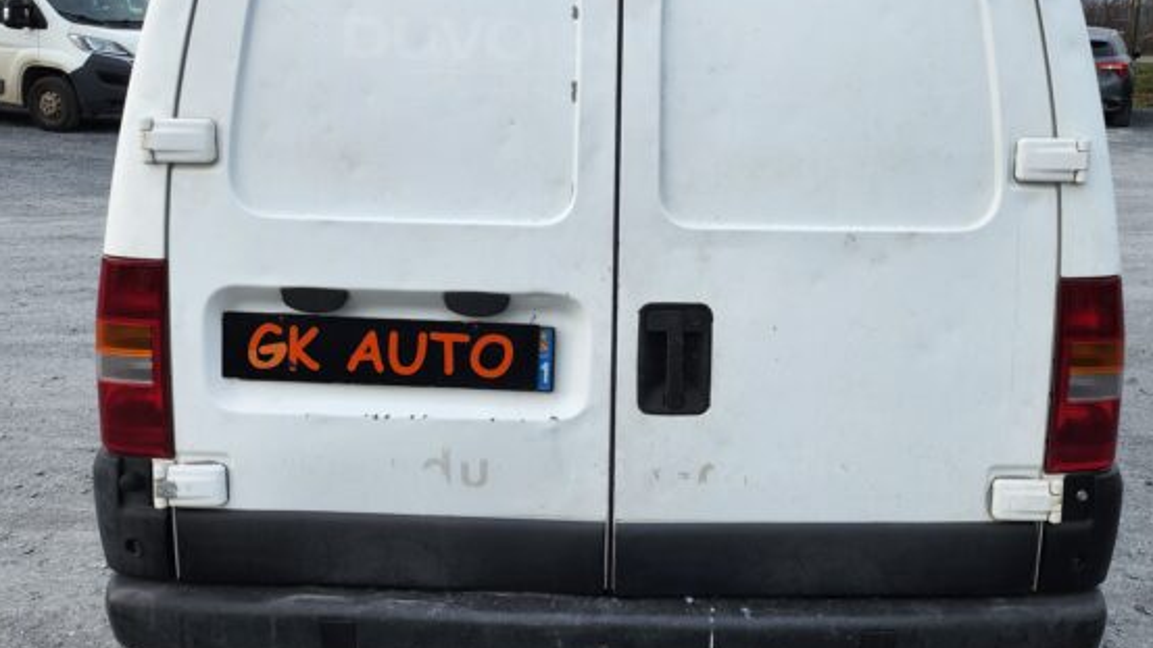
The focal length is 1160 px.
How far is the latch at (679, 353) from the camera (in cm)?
190.1
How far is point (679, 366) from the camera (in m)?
1.88
